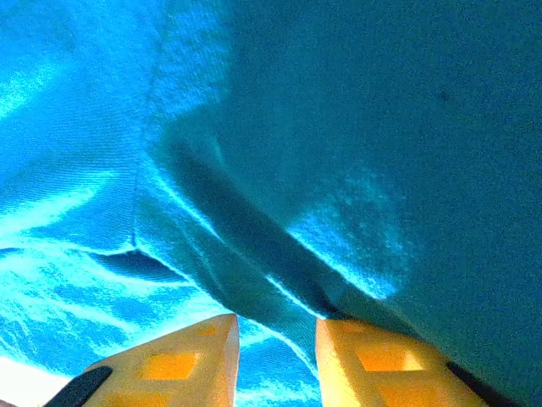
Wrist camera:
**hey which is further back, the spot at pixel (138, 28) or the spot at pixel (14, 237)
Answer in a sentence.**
Of the spot at pixel (138, 28) and the spot at pixel (14, 237), the one sitting further away is the spot at pixel (14, 237).

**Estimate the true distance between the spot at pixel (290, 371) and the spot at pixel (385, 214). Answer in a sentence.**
The distance of the spot at pixel (290, 371) from the spot at pixel (385, 214) is about 7.7 cm.

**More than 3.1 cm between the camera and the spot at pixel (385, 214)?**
Yes

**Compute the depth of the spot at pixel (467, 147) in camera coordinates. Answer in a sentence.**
From the viewpoint of this photo, the spot at pixel (467, 147) is 5.6 cm away.

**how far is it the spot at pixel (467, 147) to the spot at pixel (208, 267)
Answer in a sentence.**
In the real scene, the spot at pixel (467, 147) and the spot at pixel (208, 267) are separated by 6.8 cm, point to point.

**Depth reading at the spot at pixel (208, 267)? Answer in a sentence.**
From the viewpoint of this photo, the spot at pixel (208, 267) is 9.1 cm away.

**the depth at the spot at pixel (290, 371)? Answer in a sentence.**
The distance from the camera to the spot at pixel (290, 371) comes out to 11.6 cm.

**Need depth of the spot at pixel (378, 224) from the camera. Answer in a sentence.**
The range from the camera to the spot at pixel (378, 224) is 6.7 cm.

